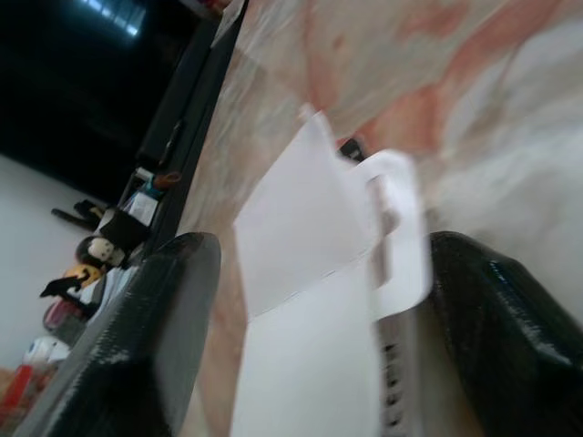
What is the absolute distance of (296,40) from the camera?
0.310m

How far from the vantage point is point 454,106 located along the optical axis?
135 mm

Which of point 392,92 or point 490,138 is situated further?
point 392,92

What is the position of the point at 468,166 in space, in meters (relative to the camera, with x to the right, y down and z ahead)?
(0.058, -0.017, 0.118)

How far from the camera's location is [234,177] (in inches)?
11.51

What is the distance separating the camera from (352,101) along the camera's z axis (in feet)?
0.640

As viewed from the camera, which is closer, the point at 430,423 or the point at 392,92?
the point at 430,423

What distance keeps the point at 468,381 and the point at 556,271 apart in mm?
33

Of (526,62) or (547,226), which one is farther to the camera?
(526,62)

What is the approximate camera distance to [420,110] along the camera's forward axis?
14.9cm

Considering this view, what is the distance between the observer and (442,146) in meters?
0.131

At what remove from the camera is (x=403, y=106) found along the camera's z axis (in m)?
0.159

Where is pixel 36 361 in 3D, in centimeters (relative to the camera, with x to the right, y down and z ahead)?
(-63.6, 36.5, 92.2)

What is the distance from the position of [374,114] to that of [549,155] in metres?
0.087

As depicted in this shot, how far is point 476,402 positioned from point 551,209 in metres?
0.052

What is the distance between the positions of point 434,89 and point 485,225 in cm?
6.9

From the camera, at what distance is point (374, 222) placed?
0.404ft

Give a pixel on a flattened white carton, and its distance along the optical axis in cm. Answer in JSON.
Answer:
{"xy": [319, 273], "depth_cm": 13.7}
